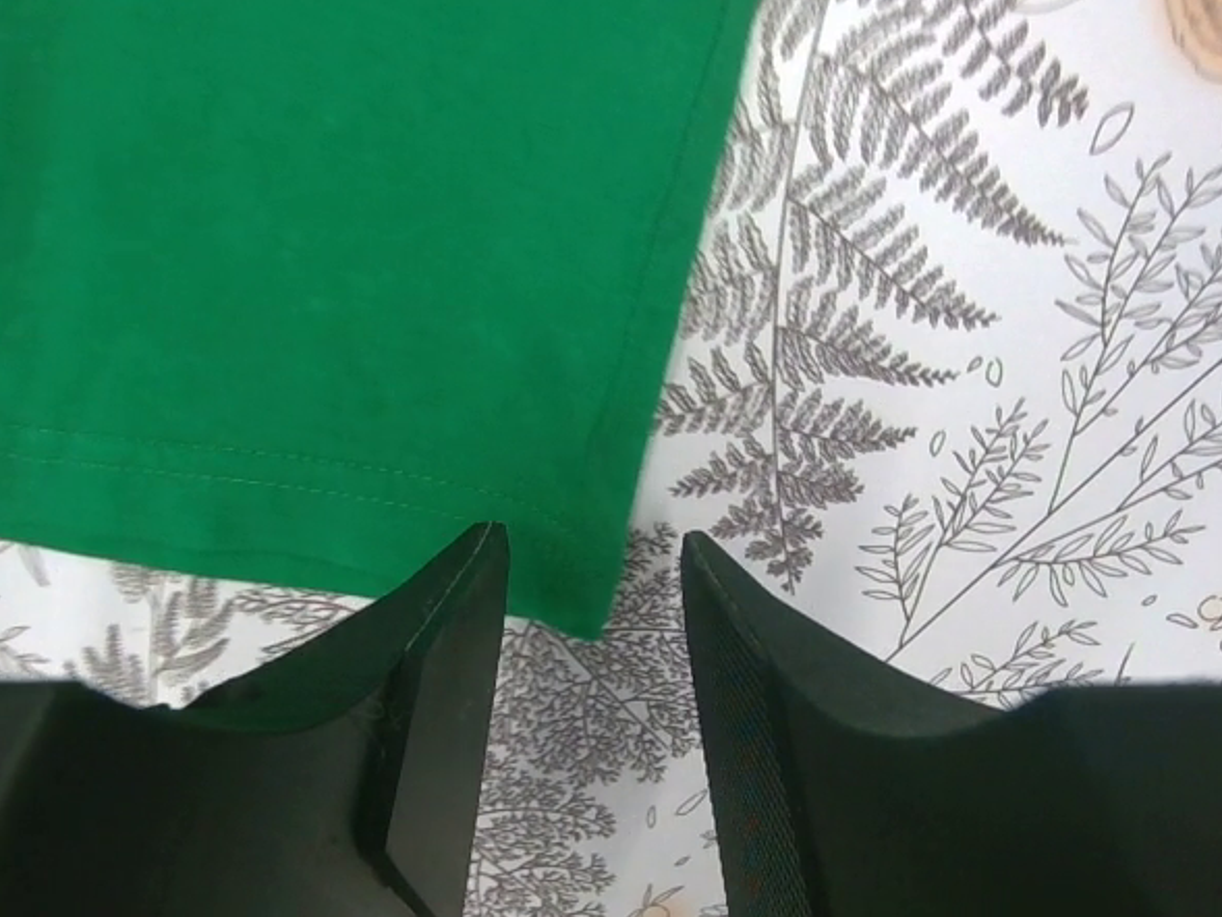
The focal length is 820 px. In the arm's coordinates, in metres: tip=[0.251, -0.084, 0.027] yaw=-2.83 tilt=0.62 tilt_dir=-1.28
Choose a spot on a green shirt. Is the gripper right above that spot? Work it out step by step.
Green shirt: at (324, 225)
Going straight down, the gripper lands at: (588, 521)
Offset right in the picture ≈ -0.046 m
Offset up in the picture ≈ 0.057 m
Picture right, in the arm's axes = (cos(yaw), sin(yaw)) = (cos(-2.83), sin(-2.83)) = (-0.952, -0.307)
Picture up, in the arm's axes = (-sin(yaw), cos(yaw)) = (0.307, -0.952)
Move = offset right * picture right + offset up * picture up = -0.046 * (-0.952, -0.307) + 0.057 * (0.307, -0.952) = (0.061, -0.040) m
New position = tip + move = (0.251, -0.084) + (0.061, -0.040) = (0.312, -0.124) m
Distance to move = sqrt(0.061^2 + (-0.040)^2) = 0.073 m
Lined up (within 0.02 m)? 0.073 >= 0.02, so no
